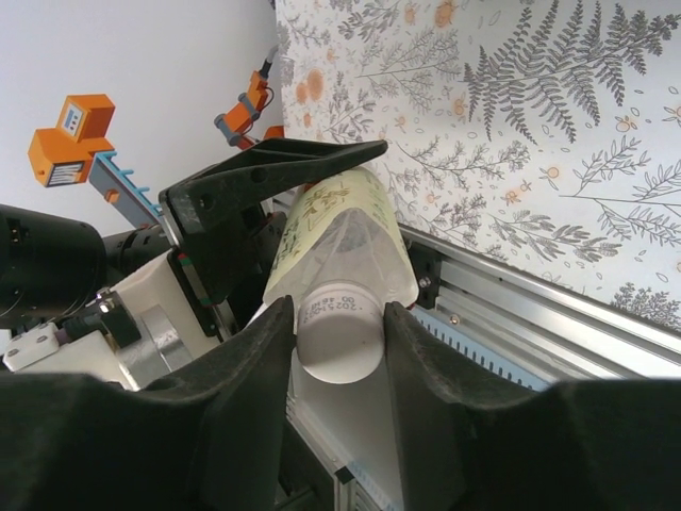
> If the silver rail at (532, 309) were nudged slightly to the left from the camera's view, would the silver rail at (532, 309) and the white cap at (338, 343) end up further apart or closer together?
closer together
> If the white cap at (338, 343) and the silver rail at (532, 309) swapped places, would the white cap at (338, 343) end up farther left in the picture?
no
